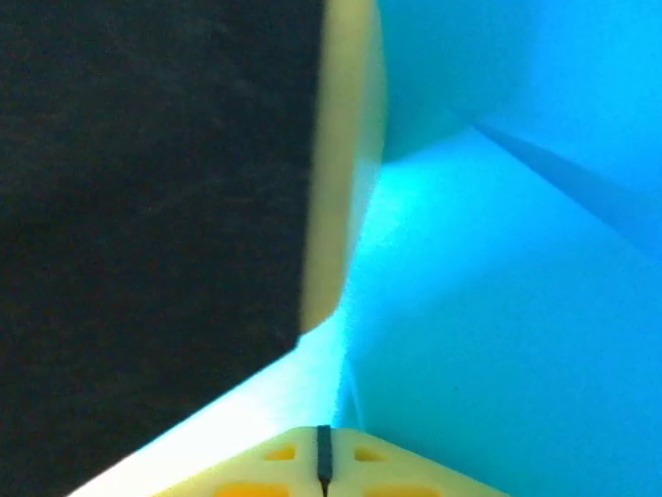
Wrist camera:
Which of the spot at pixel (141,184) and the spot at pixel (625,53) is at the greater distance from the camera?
The spot at pixel (625,53) is further.

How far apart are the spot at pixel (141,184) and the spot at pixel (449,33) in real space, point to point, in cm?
Estimated: 5.5 cm.

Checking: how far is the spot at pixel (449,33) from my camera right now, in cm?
7.4 cm or so.

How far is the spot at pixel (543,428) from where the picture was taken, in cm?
Close to 7.4 cm.

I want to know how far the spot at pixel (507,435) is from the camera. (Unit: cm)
Its depth is about 7.6 cm.

